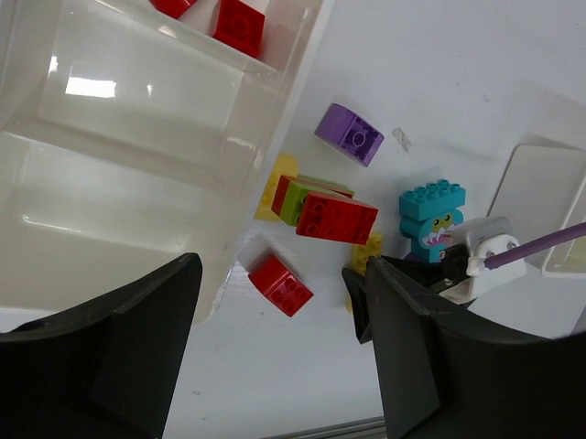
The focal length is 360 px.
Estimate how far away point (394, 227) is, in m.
0.402
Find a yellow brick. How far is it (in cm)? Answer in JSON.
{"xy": [359, 260], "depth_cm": 38.4}
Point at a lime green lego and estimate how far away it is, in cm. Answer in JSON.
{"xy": [298, 189], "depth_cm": 27.2}
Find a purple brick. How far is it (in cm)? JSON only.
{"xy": [342, 128], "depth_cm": 31.1}
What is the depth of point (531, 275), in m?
0.554
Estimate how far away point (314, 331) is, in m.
0.410
